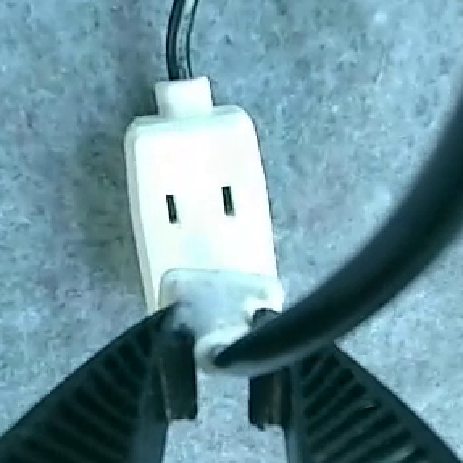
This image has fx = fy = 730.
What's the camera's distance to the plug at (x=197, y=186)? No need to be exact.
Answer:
roughly 15 centimeters
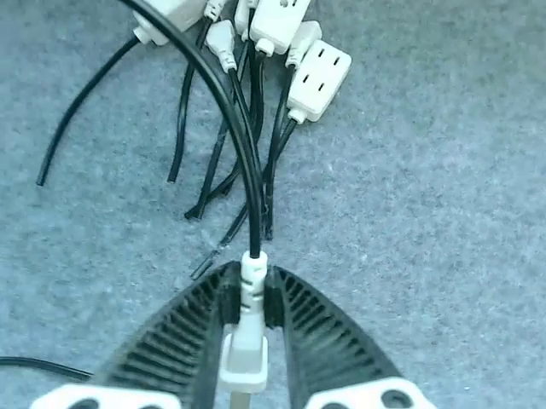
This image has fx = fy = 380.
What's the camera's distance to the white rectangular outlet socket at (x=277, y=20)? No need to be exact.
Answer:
roughly 25 centimeters
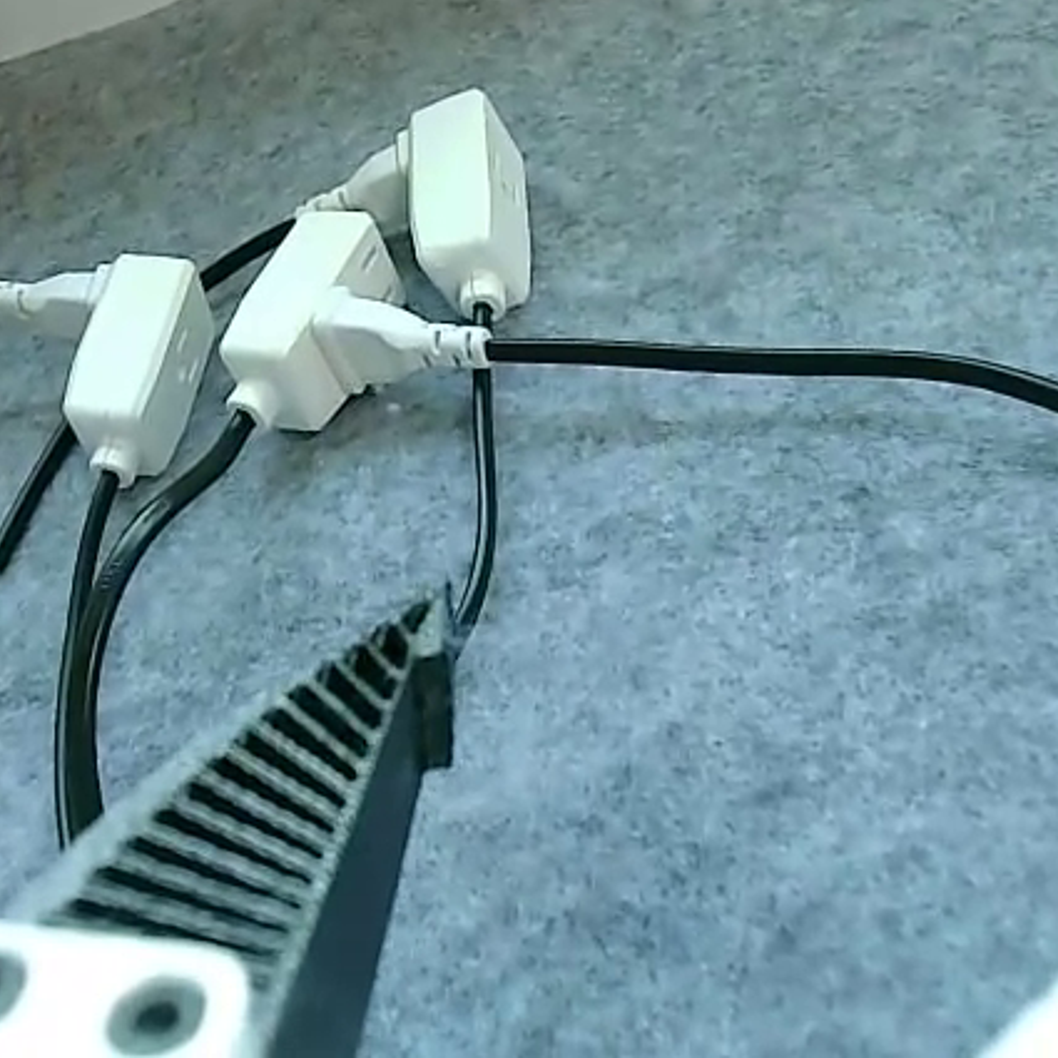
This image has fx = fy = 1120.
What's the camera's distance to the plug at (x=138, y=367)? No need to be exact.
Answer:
roughly 25 centimeters
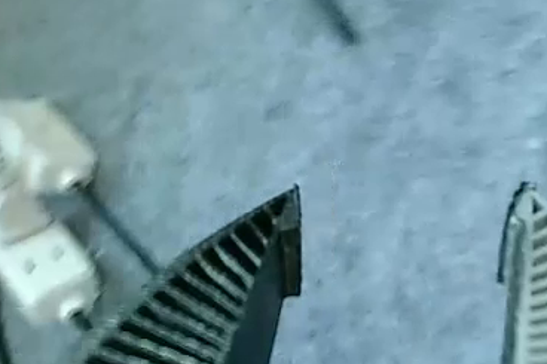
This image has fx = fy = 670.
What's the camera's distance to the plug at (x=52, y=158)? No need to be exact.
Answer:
roughly 27 centimeters
